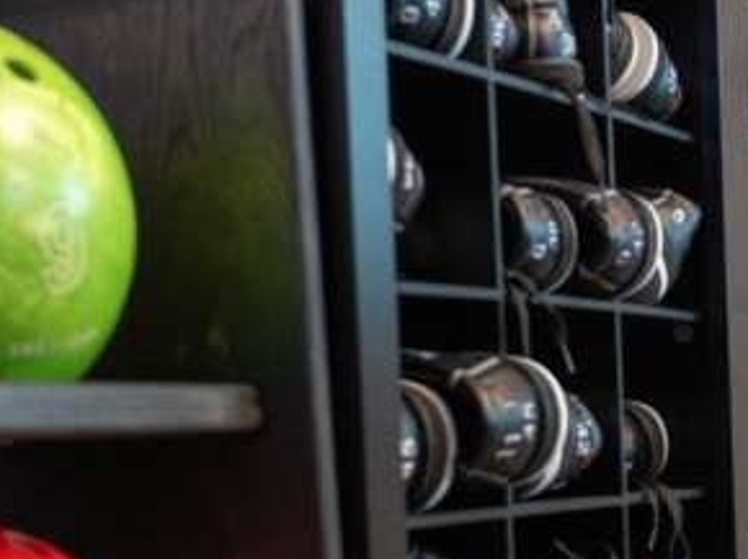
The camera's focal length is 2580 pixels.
Along the camera's viewing axis, the spot at [584, 45] is 200 cm out.
From the camera's viewpoint, the closer of the spot at [555, 225] and the spot at [45, 240] is the spot at [45, 240].
The range from the camera to the spot at [114, 101] is 164 cm.
The camera is separated from the shoe cubby at [447, 186] by 187 cm.
